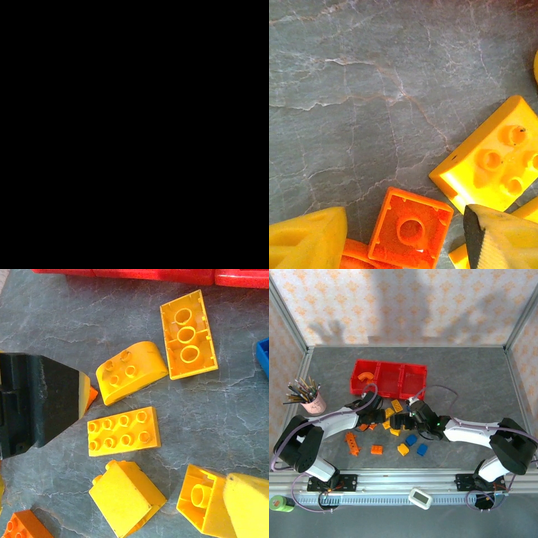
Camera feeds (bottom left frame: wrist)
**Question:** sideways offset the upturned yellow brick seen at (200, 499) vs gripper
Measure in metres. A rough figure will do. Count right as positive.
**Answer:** 0.05

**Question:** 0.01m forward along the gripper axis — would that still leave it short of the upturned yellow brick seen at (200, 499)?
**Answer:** yes

